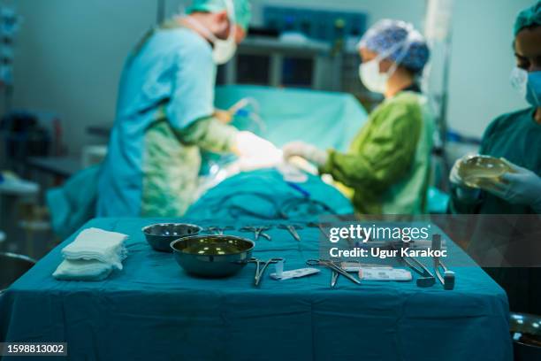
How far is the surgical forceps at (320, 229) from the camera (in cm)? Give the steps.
Opposite edges: (306, 223), (329, 237)
True span ≈ 8.3 cm
Apparent span = √((329 - 306)² + (237 - 223)²) = 27 px
Focal length ≈ 590 px
Depth = focal length · true span / apparent span = 590 · 8.3 / 27 = 181.4 cm
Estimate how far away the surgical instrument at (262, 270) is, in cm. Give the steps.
Opposite edges: (249, 261), (283, 261)
True span ≈ 8.1 cm
Apparent span = 283 - 249 = 34 px
Depth = focal length · true span / apparent span = 590 · 8.1 / 34 = 140.6 cm
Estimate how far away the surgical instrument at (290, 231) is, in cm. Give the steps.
Opposite edges: (279, 224), (300, 240)
True span ≈ 8.0 cm
Apparent span = √((300 - 279)² + (240 - 224)²) = 26 px
Depth = focal length · true span / apparent span = 590 · 8.0 / 26 = 181.5 cm
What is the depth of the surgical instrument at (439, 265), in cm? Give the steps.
Opposite edges: (432, 235), (451, 289)
True span ≈ 13.9 cm
Apparent span = √((451 - 432)² + (289 - 235)²) = 57 px
Depth = focal length · true span / apparent span = 590 · 13.9 / 57 = 143.9 cm
